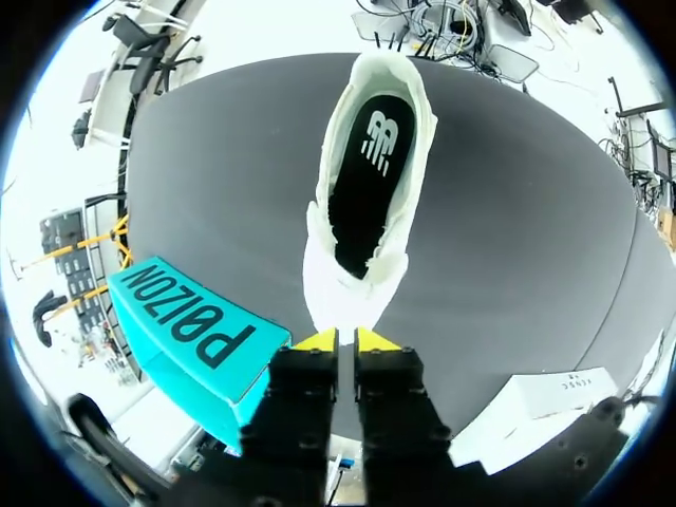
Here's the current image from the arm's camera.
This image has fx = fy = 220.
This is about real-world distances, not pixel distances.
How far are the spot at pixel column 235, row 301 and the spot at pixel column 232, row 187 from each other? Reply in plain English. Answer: The distance of the spot at pixel column 235, row 301 from the spot at pixel column 232, row 187 is about 19.0 cm.
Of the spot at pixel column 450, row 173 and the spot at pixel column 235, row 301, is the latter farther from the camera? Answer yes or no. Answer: Yes
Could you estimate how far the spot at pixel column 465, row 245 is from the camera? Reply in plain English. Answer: The estimated depth of the spot at pixel column 465, row 245 from the camera is 22.8 cm.
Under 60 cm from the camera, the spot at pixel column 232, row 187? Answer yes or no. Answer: Yes
